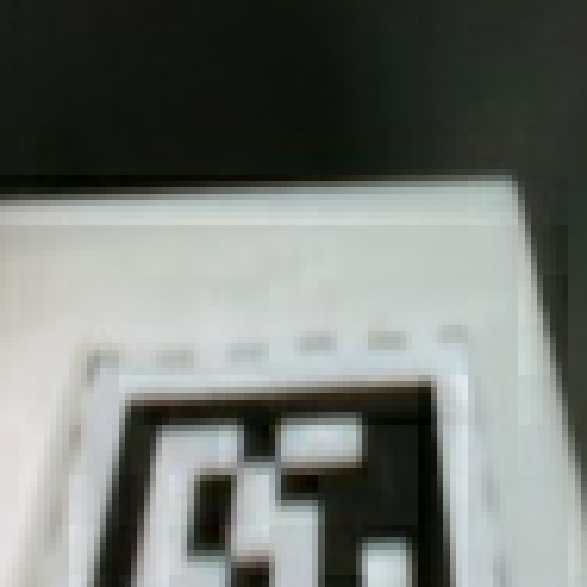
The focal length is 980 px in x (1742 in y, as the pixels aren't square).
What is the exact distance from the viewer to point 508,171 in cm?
13.1

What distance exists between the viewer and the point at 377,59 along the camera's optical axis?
128 mm

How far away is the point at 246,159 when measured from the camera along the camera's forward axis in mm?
132

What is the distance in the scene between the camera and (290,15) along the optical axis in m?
0.127

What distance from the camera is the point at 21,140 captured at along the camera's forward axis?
133 mm

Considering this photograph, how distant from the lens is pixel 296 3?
0.126 metres

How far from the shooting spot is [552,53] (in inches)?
4.98

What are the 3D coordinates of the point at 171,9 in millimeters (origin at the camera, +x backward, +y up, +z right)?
(-127, 21, -16)

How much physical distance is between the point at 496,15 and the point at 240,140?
1.38 inches

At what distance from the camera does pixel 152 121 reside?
13.2 cm

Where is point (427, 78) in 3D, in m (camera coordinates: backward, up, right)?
(-0.128, 0.016, 0.018)

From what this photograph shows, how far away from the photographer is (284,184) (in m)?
0.133

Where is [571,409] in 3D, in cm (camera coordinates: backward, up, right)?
(-14.1, -1.0, 4.0)
